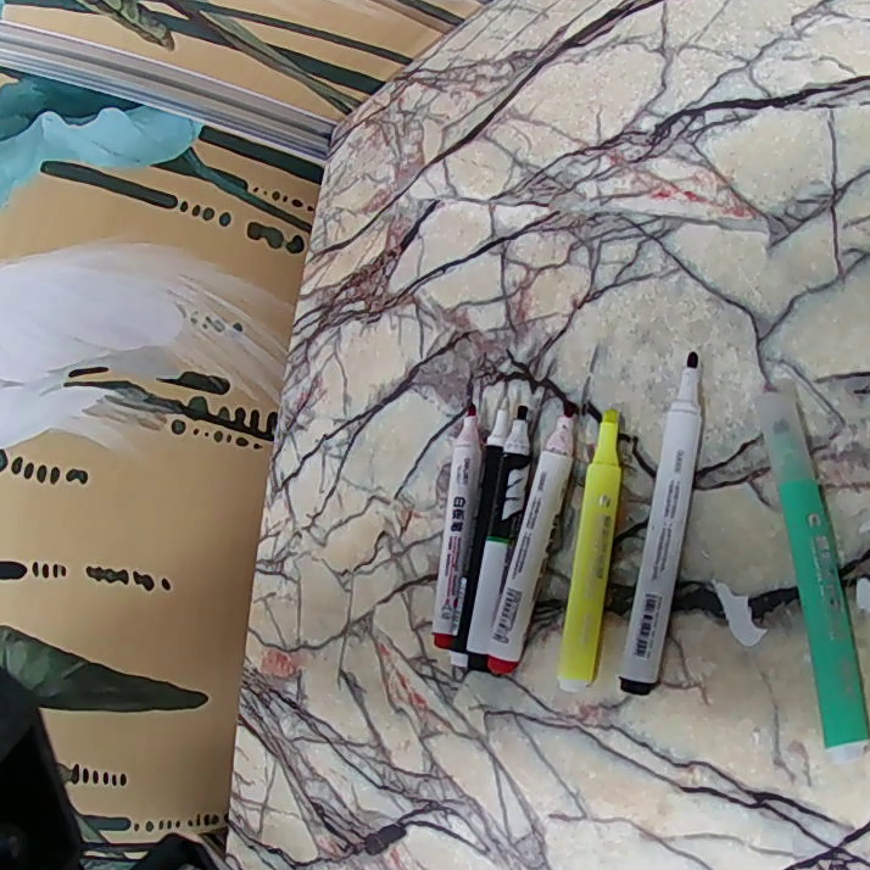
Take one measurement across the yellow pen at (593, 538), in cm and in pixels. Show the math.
Physical size ~ 12.1 cm
Edge pixels: (575, 690), (610, 411)
Size in the image = sqrt((610 - 575)**2 + (690 - 411)**2) = 281 px
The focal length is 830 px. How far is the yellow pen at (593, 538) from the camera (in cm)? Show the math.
Distance = focal length * physical size / size in the image = 830 * 12.1 / 281 = 35.7 cm
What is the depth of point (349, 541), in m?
0.56
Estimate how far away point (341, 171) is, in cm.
69.8
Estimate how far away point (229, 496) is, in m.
0.76
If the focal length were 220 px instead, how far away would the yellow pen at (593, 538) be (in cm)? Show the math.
Distance = focal length * physical size / size in the image = 220 * 12.1 / 281 = 9.5 cm
